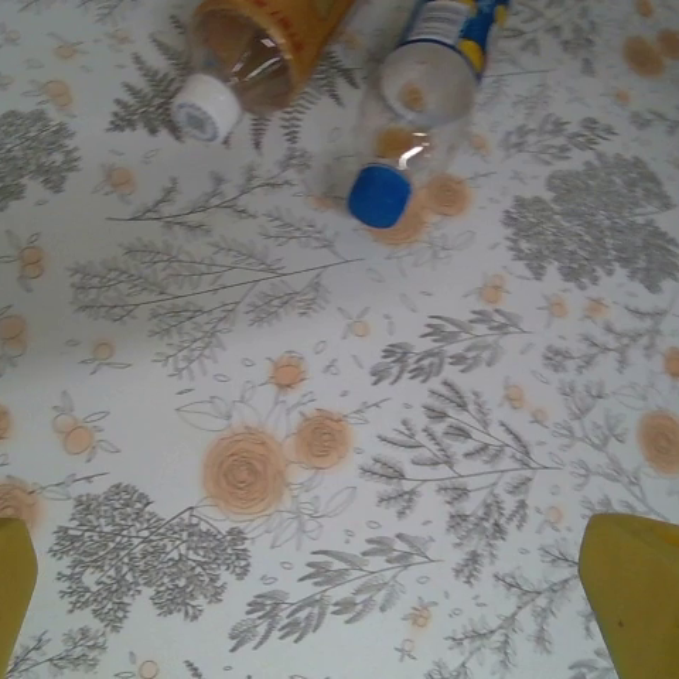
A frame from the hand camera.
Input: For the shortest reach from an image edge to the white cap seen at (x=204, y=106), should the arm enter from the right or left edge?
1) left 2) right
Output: 1
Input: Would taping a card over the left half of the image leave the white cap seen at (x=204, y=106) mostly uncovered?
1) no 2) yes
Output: 1
